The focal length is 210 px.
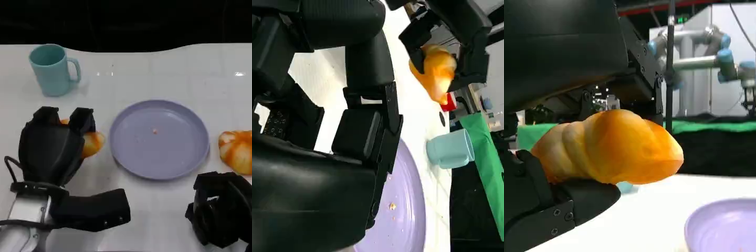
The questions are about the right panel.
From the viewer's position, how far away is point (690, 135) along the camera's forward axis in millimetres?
776

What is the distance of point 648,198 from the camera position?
355mm

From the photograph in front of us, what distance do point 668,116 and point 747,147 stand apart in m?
0.298

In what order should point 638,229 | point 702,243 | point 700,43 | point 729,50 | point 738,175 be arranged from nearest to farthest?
point 702,243, point 638,229, point 738,175, point 729,50, point 700,43

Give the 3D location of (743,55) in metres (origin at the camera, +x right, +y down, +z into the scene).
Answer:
(0.954, -0.596, 1.716)

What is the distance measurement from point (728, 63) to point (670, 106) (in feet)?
1.676

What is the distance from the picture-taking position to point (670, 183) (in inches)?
17.17

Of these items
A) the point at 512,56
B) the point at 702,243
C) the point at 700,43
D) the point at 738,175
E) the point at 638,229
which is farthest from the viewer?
the point at 700,43

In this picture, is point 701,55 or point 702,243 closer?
point 702,243

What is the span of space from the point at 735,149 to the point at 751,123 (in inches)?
8.57

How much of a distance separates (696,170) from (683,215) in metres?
0.499

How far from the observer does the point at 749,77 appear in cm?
107.4

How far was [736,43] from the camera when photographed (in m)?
1.718

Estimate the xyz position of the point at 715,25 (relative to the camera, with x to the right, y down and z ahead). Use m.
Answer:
(0.621, -0.732, 1.491)

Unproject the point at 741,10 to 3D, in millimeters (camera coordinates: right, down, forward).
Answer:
(947, -983, 1731)

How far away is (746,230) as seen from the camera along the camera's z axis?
0.229 m

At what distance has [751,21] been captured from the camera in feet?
5.661

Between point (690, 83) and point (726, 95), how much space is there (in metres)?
0.332

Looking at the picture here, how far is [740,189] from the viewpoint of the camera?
389 mm

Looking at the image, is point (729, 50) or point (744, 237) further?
point (729, 50)

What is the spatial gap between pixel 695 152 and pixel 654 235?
0.569 m

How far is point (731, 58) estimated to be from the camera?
1.043m

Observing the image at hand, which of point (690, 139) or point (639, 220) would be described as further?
point (690, 139)
